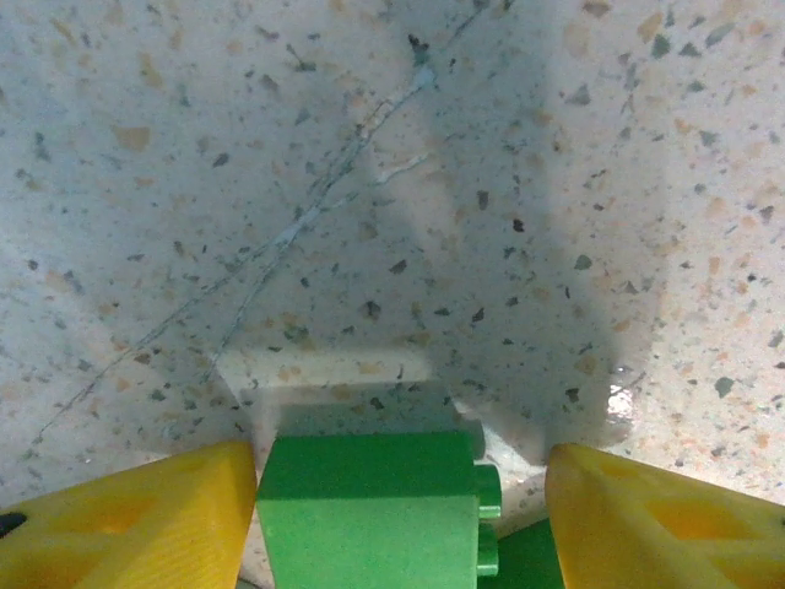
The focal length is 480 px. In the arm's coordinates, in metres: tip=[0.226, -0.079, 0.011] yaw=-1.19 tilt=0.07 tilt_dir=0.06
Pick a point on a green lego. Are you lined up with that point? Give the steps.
Green lego: at (368, 509)
Going straight down, the gripper lands at: (398, 469)
Gap right in the picture ≈ -0.005 m
Gap up in the picture ≈ 0.004 m
Picture right, in the arm's axes = (cos(yaw), sin(yaw)) = (cos(-1.19), sin(-1.19)) = (0.372, -0.928)
Picture up, in the arm's axes = (-sin(yaw), cos(yaw)) = (0.928, 0.372)
Move = gap right × picture right + gap up × picture up = -0.005 × (0.372, -0.928) + 0.004 × (0.928, 0.372) = (0.002, 0.006) m
Target = tip + move = (0.226, -0.079) + (0.002, 0.006) = (0.228, -0.073) m
Length of the move = √(0.002² + 0.006²) = 0.006 m
Lined up (within 0.02 m)? 0.006 < 0.02, so yes
